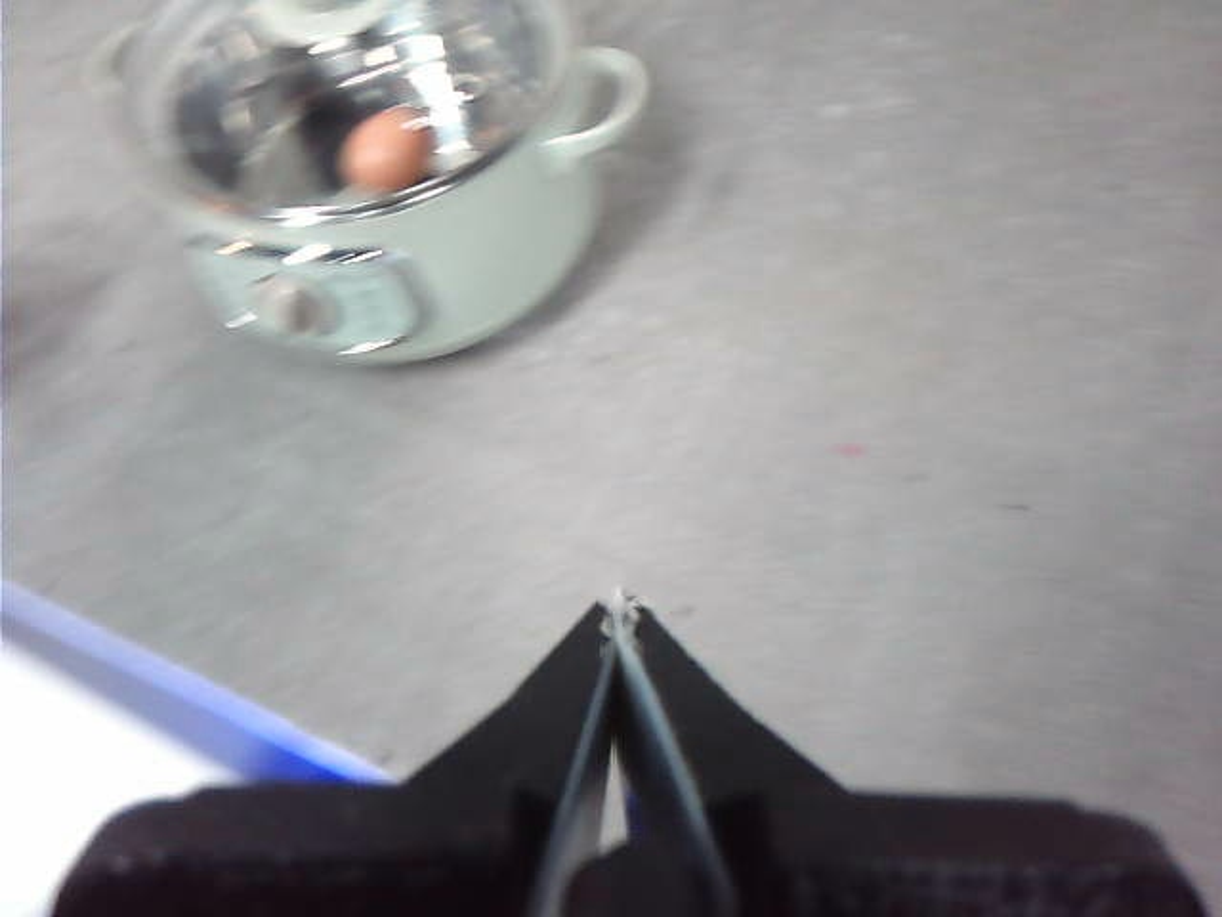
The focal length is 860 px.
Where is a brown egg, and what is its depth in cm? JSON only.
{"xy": [384, 153], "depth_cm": 48.3}
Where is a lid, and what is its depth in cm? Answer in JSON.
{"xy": [249, 94], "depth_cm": 49.3}
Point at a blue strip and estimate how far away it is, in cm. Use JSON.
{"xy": [256, 744], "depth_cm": 42.0}
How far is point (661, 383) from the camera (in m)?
0.504
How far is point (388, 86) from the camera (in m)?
0.524
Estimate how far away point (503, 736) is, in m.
0.087
